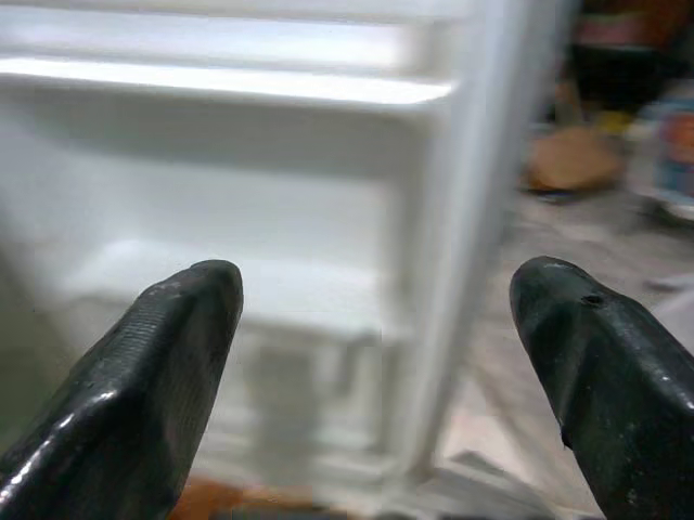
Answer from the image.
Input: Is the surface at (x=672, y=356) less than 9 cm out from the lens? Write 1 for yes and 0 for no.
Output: 1
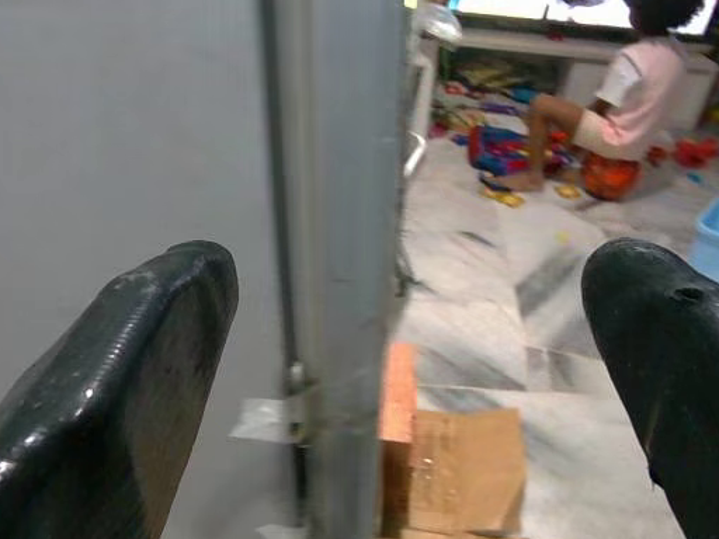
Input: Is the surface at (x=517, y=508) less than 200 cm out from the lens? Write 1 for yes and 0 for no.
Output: 1
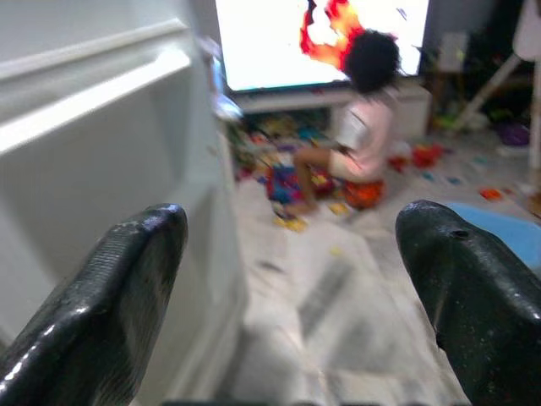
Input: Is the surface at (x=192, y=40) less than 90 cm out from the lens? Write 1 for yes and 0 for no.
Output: 1
